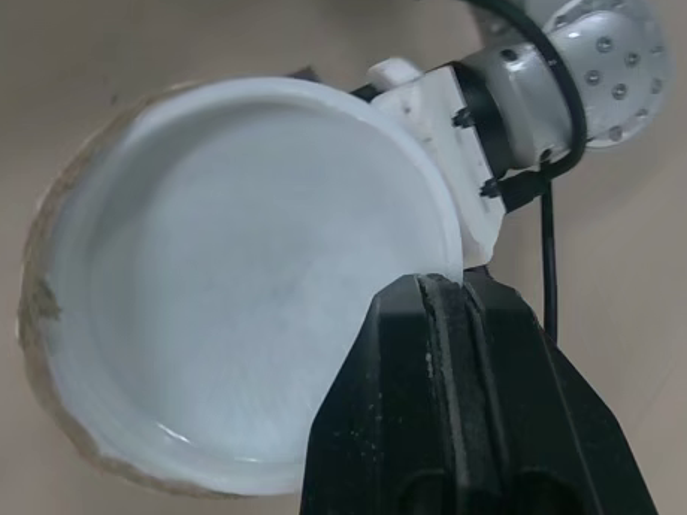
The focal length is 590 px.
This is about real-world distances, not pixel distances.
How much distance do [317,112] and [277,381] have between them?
0.159ft

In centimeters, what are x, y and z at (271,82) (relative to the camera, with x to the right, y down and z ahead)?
(-1.2, -2.8, 9.5)

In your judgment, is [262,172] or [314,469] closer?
[314,469]

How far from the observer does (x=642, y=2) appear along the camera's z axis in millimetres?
194

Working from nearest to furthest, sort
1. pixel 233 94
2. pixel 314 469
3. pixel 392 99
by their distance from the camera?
pixel 314 469, pixel 233 94, pixel 392 99

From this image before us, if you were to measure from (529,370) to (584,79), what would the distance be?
0.16 metres

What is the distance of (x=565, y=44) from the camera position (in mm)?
186

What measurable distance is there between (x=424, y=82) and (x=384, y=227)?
0.283 feet

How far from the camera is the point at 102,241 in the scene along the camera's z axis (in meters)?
0.10

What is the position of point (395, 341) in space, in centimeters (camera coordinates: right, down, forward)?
(0.6, 1.0, 7.0)

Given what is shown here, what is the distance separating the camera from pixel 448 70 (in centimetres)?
18.0

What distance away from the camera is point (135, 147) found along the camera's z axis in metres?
0.10

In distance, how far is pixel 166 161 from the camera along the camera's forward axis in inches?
3.88

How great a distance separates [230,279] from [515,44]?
0.438 feet

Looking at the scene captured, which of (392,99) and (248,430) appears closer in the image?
(248,430)

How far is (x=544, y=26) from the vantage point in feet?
0.61

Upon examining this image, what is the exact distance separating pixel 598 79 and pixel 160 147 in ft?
0.52

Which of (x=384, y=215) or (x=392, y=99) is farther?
(x=392, y=99)

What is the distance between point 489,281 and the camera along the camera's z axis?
8.2 centimetres

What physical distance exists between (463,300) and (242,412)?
1.97 inches

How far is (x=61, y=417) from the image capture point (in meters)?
0.10

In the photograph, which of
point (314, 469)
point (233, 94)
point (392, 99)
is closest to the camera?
point (314, 469)

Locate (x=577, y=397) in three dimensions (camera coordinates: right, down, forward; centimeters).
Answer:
(2.6, 1.6, 6.4)
